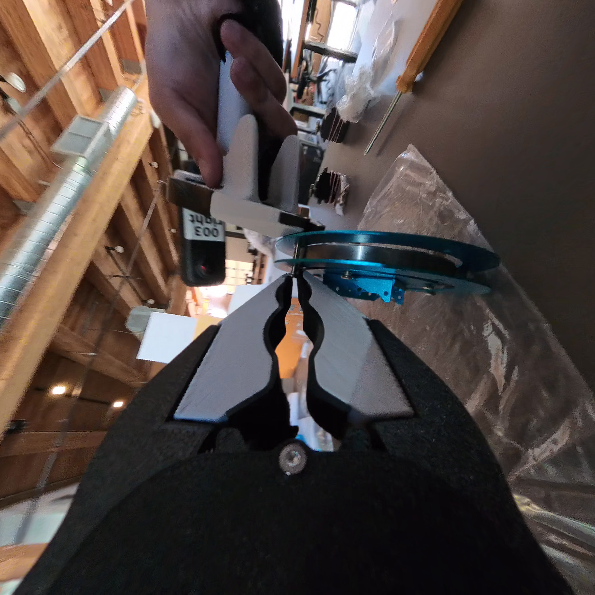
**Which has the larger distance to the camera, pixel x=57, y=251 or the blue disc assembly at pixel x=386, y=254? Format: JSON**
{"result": "pixel x=57, y=251"}

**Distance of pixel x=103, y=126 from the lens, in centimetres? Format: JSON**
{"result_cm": 294}

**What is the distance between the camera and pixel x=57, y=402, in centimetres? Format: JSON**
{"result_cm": 374}

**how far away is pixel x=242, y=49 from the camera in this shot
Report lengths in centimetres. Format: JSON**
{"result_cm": 14}

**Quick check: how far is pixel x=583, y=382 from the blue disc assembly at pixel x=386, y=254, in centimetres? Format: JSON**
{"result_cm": 9}

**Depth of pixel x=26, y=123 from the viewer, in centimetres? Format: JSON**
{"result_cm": 273}

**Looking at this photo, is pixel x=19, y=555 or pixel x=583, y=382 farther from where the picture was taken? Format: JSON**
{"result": "pixel x=19, y=555"}

